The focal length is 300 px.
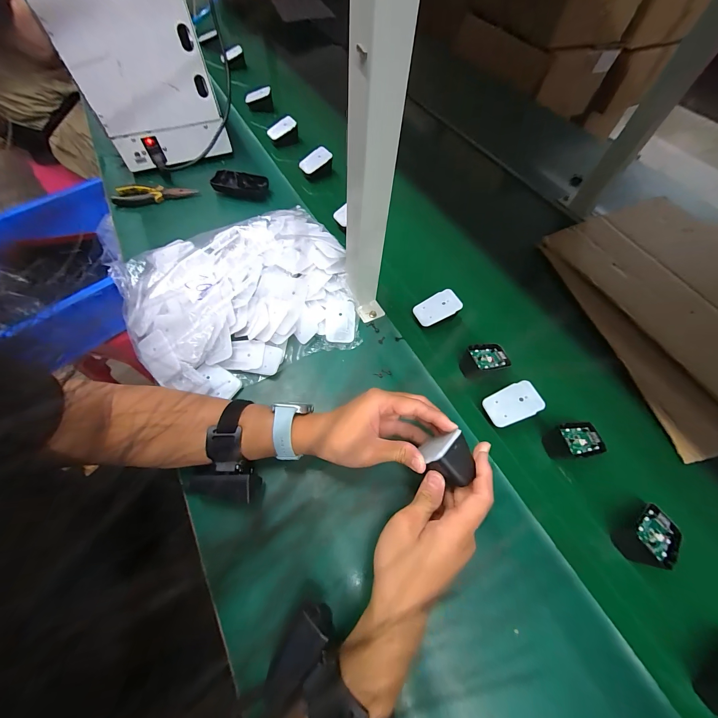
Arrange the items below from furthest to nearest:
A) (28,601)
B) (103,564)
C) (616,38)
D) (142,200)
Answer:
(616,38) → (142,200) → (103,564) → (28,601)

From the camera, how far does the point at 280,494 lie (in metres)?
0.365

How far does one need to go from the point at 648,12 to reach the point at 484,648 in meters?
1.925

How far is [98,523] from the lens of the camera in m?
0.420

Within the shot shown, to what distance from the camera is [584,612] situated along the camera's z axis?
31.5cm

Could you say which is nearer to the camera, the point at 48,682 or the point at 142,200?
the point at 48,682

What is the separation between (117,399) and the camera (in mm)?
329

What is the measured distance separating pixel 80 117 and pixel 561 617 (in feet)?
5.497

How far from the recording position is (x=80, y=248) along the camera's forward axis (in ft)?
2.721

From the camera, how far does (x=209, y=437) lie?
321mm

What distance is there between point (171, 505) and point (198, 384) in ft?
0.671

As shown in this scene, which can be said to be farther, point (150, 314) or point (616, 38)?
point (616, 38)

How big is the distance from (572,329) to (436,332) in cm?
23.0

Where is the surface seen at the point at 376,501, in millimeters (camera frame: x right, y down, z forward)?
(20, 164, 348)

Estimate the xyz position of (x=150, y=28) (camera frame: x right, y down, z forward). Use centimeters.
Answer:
(-36.0, -57.0, 52.2)

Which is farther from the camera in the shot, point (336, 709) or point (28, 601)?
point (28, 601)

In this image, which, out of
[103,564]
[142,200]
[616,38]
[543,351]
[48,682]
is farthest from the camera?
[616,38]

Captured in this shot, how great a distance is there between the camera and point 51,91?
92.8cm

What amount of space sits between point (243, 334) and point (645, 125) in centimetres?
78.8

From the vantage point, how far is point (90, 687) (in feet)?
0.952

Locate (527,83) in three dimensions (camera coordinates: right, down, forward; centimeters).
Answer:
(63.3, -103.3, 113.4)

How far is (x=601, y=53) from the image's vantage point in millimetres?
1112

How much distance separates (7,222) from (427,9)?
5.309 feet
